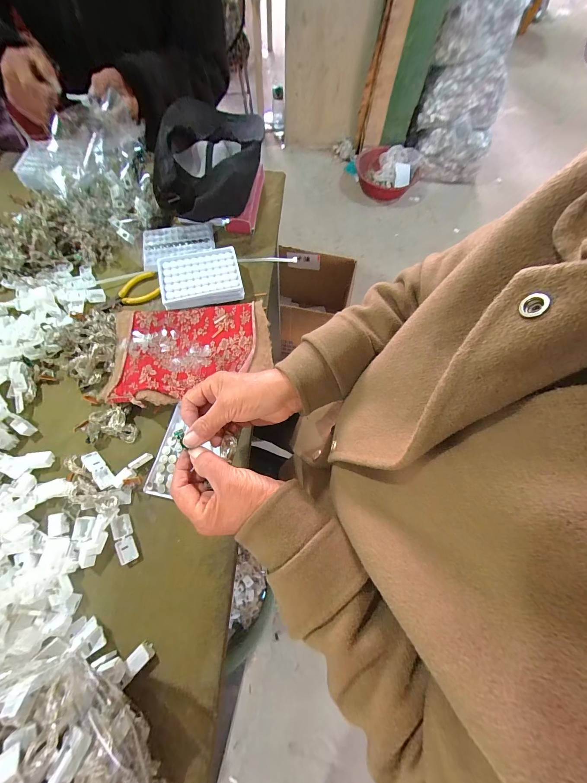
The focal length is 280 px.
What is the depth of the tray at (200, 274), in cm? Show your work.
Edges: (159, 286), (240, 274)
Actual span ≈ 13.9 cm
Apparent span = sqrt((240 - 159)^2 + (286 - 274)^2) = 82 px
Depth = focal length * actual span / apparent span = 280 * 13.9 / 82 = 47.5 cm
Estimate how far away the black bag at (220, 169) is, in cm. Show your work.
Edges: (197, 100), (197, 222)
Actual span ≈ 21.8 cm
Apparent span = 222 - 100 = 122 px
Depth = focal length * actual span / apparent span = 280 * 21.8 / 122 = 50.0 cm
